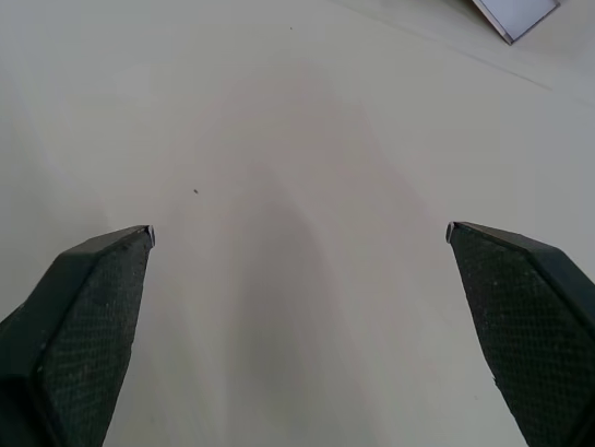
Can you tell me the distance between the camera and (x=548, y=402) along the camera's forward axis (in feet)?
0.23

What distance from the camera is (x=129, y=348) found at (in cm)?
8.8

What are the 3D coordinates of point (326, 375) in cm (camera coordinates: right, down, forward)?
(0.8, 4.1, 11.8)

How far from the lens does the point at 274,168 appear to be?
15.9 centimetres

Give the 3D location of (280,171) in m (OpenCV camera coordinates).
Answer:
(-0.006, -0.019, 0.159)

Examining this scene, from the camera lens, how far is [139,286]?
0.306 ft

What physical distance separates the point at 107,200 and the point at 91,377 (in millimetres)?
71

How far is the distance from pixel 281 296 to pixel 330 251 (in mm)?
24

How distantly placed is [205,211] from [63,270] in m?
0.07

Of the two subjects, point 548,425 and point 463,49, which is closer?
point 548,425

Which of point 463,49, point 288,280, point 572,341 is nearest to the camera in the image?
point 572,341

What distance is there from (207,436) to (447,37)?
0.26 m

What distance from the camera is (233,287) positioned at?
0.13 m

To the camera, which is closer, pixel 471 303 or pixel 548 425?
pixel 548 425

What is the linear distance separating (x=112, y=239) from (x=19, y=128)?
0.08m

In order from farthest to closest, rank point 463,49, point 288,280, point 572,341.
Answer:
1. point 463,49
2. point 288,280
3. point 572,341

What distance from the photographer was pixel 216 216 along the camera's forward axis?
139mm

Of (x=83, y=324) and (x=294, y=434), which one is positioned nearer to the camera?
(x=83, y=324)

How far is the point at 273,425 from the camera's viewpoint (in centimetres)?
10.9

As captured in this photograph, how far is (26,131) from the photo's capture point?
131mm

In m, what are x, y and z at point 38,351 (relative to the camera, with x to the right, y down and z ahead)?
(-0.034, 0.017, 0.056)

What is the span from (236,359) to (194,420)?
0.061 ft

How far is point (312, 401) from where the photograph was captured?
0.374 ft
